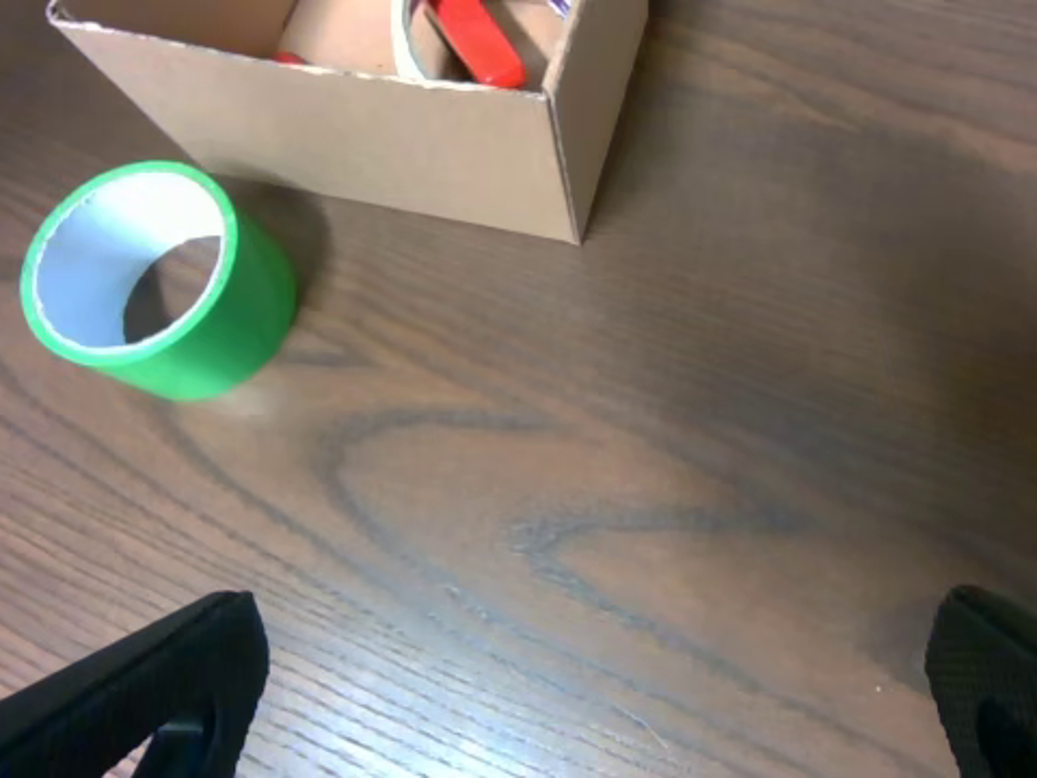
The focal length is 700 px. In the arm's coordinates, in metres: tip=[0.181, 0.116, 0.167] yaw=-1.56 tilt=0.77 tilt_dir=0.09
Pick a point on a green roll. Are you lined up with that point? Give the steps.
Green roll: pixel (154, 206)
Where the gripper would land if lowered straight down: (629, 635)
Gap right in the picture: about -0.203 m
Gap up in the picture: about 0.173 m
Picture right, in the arm's axes = (cos(yaw), sin(yaw)) = (cos(-1.56), sin(-1.56)) = (0.011, -1.000)
Picture up, in the arm's axes = (-sin(yaw), cos(yaw)) = (1.000, 0.011)
Move = gap right * picture right + gap up * picture up = -0.203 * (0.011, -1.000) + 0.173 * (1.000, 0.011) = (0.171, 0.205) m
Target = tip + move = (0.181, 0.116) + (0.171, 0.205) = (0.352, 0.321) m
Distance to move = sqrt(0.171^2 + 0.205^2) = 0.267 m
Lined up (within 0.02 m)? 0.267 >= 0.02, so no
